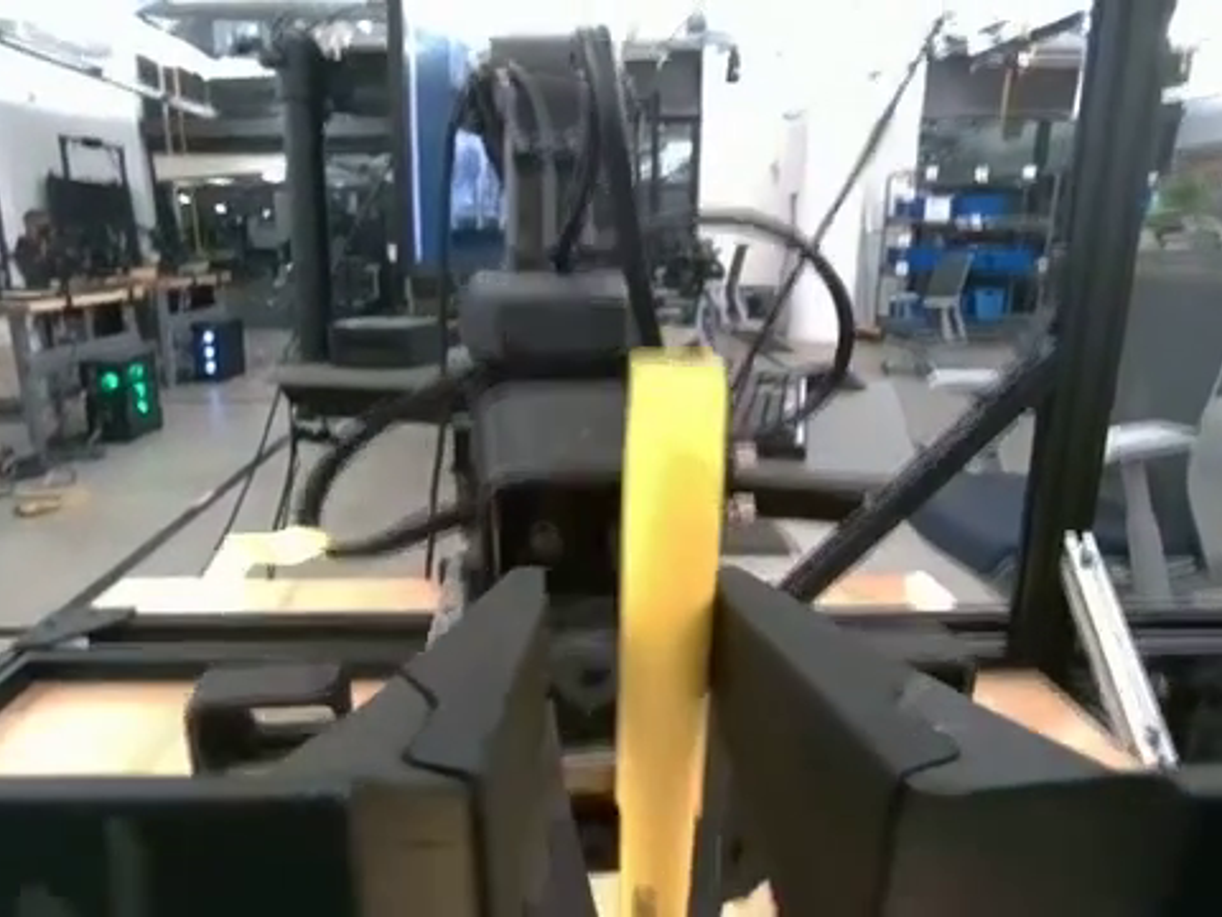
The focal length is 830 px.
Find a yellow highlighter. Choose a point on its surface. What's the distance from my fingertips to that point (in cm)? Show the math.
Where the fingertips would meet: pixel (633, 609), depth ~ 11.0 cm
Yellow highlighter: pixel (678, 380), depth ~ 9.7 cm
Forward = object depth - fingertip depth = 9.7 - 11.0 = -1.3 cm
Right of the fingertips ~ 0.4 cm
Down from the fingertips ~ -2.9 cm
Total distance = sqrt(forward**2 + right**2 + down**2) = sqrt((-1.3)**2 + 0.4**2 + (-2.9)**2) = 3.2 cm
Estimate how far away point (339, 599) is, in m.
0.688
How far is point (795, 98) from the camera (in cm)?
504.0
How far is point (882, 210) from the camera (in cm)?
523.7
